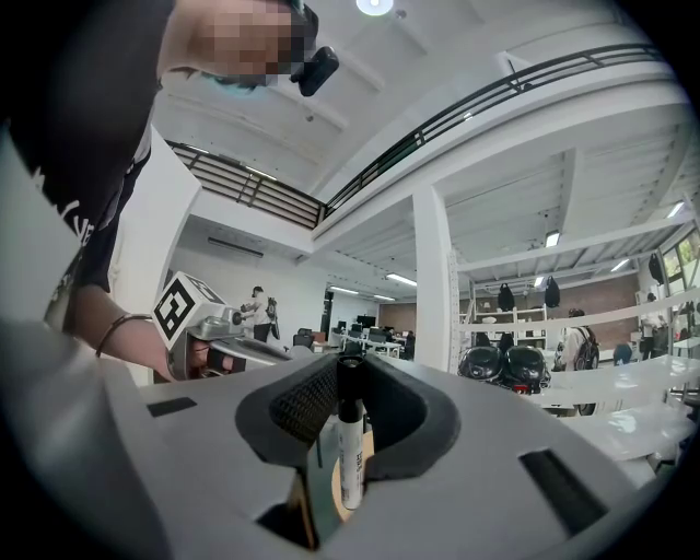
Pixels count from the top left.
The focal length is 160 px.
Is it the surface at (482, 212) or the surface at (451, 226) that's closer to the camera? The surface at (482, 212).
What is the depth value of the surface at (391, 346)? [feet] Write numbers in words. Fifteen feet.
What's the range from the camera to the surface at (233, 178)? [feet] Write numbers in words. Nine feet.
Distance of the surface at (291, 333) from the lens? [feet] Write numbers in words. Thirteen feet.
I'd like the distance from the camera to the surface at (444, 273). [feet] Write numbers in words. Four feet.
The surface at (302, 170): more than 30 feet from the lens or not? Nope.
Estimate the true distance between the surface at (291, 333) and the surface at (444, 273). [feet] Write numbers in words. Thirteen feet.
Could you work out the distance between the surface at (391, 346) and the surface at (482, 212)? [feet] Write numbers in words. Thirteen feet.
